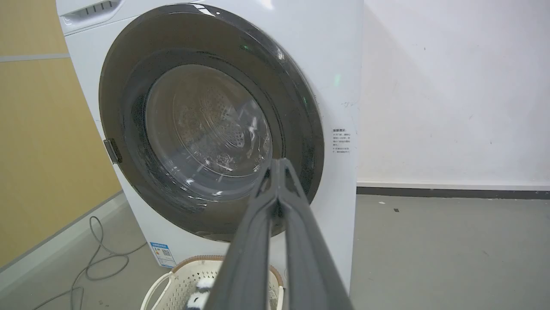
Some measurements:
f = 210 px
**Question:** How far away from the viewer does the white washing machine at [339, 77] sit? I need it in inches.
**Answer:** 13.2 inches

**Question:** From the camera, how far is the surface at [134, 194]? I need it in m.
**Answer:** 0.578 metres

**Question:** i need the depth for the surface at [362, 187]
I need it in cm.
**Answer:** 96.6 centimetres

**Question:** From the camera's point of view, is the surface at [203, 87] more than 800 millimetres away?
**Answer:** No

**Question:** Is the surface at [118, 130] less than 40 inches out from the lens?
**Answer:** Yes

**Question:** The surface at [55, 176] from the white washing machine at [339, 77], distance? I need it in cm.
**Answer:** 116.8 centimetres

